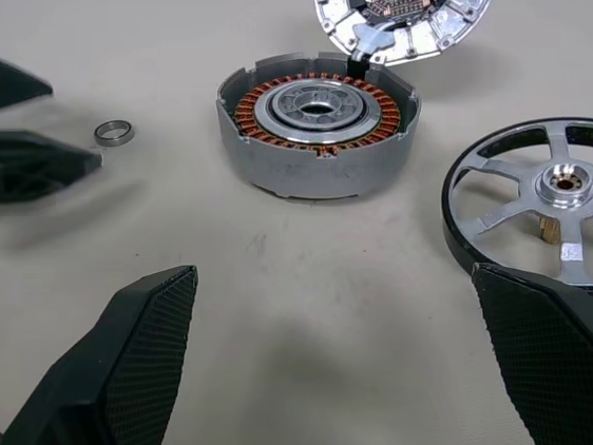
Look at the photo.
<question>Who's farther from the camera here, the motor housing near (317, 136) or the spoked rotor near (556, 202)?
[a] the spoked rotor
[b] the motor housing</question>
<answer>b</answer>
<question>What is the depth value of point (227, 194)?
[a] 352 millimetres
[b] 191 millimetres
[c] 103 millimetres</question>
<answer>b</answer>
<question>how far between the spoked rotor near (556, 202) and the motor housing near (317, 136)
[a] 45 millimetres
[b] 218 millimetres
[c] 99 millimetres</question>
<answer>c</answer>
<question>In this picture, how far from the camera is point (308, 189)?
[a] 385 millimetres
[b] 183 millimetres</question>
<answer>b</answer>
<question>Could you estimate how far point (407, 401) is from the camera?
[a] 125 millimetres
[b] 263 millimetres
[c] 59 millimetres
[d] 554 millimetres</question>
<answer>a</answer>
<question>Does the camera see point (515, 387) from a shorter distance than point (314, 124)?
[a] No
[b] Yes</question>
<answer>b</answer>
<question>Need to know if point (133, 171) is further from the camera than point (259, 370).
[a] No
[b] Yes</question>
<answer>b</answer>
